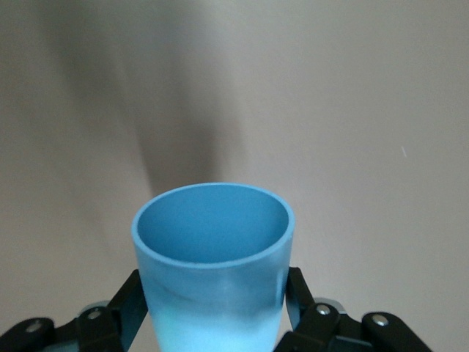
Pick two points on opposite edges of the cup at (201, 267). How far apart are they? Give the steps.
Actual size: about 7.0 cm
Opposite edges: (138, 267), (288, 267)
Apparent size = 288 - 138 = 150 px
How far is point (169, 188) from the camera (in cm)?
27.8
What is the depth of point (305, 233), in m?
0.29
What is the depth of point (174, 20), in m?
0.26
